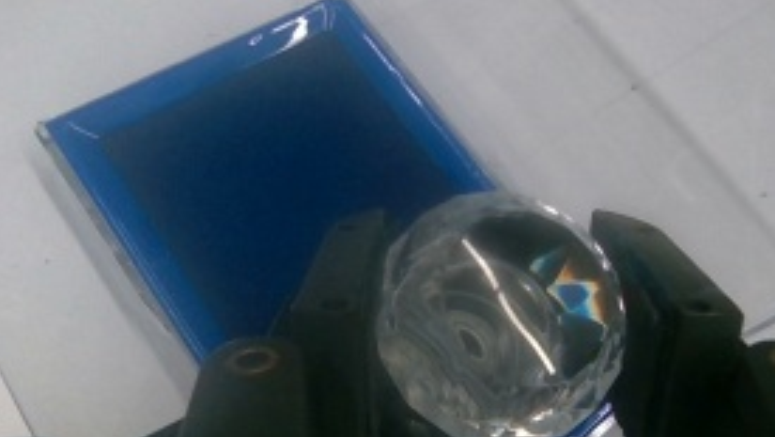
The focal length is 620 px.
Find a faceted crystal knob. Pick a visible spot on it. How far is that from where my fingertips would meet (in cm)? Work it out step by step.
Where the fingertips would meet: pixel (486, 280), depth ~ 11.2 cm
Faceted crystal knob: pixel (500, 314), depth ~ 8.4 cm
Forward = object depth - fingertip depth = 8.4 - 11.2 = -2.8 cm
Right of the fingertips ~ 0.0 cm
Down from the fingertips ~ 0.3 cm
Straight-line distance = sqrt(forward**2 + right**2 + down**2) = sqrt((-2.8)**2 + 0.0**2 + 0.3**2) = 2.8 cm
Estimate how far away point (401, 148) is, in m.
0.159
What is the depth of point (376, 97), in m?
0.163
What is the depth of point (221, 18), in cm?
18.0
